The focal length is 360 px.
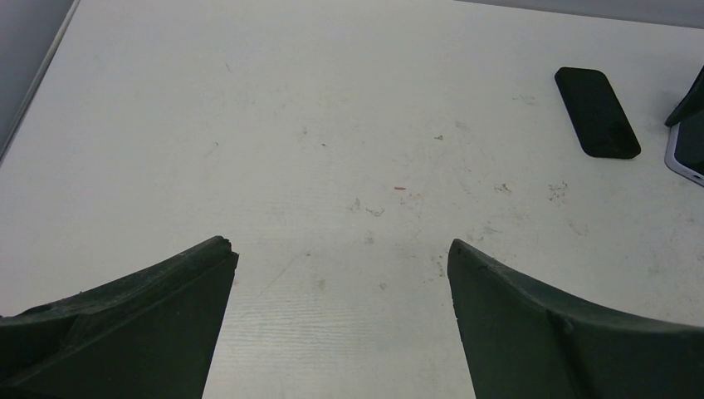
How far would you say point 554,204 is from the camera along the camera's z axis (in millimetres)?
410

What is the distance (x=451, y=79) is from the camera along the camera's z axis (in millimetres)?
483

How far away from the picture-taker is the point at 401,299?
0.336m

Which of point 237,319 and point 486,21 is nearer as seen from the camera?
point 237,319

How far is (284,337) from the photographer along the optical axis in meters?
0.306

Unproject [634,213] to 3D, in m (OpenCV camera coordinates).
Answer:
(0.338, 0.011, 0.421)

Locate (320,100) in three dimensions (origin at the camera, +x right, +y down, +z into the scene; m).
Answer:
(-0.035, -0.125, 0.435)

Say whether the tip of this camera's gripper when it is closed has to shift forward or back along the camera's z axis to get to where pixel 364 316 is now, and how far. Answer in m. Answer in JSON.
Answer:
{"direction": "forward", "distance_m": 0.174}

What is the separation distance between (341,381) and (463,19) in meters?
0.535

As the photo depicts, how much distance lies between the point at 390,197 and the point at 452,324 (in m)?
0.140

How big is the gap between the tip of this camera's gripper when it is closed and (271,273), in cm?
19.8

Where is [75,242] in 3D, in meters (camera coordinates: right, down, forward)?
(-0.247, 0.034, 0.318)

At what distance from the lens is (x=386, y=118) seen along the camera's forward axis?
435mm

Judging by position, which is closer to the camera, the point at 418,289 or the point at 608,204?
the point at 418,289

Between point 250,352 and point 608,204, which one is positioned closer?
point 250,352

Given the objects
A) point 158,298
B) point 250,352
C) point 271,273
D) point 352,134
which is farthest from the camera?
point 352,134

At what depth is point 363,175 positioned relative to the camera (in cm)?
39.2

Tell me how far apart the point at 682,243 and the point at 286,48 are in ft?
1.747

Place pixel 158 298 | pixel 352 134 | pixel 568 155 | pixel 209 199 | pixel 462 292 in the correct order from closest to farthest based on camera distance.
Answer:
pixel 158 298 < pixel 462 292 < pixel 209 199 < pixel 352 134 < pixel 568 155

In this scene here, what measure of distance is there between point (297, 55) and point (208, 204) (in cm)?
23.5

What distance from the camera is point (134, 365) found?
8.2 cm

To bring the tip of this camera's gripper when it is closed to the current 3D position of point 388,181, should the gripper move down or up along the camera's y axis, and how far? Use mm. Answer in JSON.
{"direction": "up", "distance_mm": 41}

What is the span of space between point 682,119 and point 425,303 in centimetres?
44.9

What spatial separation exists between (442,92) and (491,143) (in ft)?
0.304

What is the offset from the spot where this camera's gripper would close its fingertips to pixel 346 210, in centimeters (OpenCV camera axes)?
(0.1, -1.0, 22.1)

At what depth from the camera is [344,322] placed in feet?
1.045

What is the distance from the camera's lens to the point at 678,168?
0.456 m
